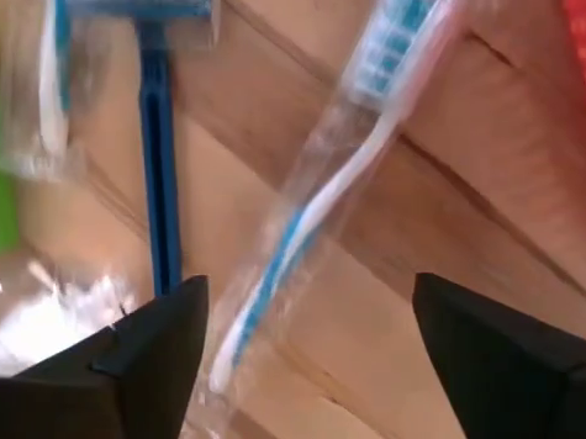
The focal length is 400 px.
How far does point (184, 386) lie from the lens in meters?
0.085

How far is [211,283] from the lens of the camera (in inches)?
6.05

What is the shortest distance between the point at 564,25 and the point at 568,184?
44 millimetres

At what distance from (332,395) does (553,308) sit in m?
0.086

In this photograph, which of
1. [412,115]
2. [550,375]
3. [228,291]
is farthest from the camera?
[228,291]

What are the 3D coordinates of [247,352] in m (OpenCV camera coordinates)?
(-0.019, 0.054, 0.163)

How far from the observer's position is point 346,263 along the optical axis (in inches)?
5.61

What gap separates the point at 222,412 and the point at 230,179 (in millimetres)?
107

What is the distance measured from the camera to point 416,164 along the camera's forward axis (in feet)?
0.418

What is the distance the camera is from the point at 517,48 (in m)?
0.112

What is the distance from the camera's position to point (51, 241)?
164mm

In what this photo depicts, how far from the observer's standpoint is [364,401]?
0.526 feet

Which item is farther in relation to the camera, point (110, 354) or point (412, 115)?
point (412, 115)

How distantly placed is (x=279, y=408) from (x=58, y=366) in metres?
0.129

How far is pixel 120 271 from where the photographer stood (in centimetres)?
15.9

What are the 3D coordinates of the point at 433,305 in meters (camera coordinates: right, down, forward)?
(0.033, 0.020, 0.096)

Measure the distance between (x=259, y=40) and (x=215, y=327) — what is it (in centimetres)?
10.7

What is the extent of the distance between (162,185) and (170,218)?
12mm

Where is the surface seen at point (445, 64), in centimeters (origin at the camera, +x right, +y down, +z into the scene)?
(4.4, -4.5, 11.7)

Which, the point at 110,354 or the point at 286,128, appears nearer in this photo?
the point at 110,354

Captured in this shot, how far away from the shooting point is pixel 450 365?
8.9 cm

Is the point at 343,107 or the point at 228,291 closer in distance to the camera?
the point at 343,107

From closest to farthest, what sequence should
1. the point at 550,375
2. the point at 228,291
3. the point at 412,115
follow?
the point at 550,375, the point at 412,115, the point at 228,291
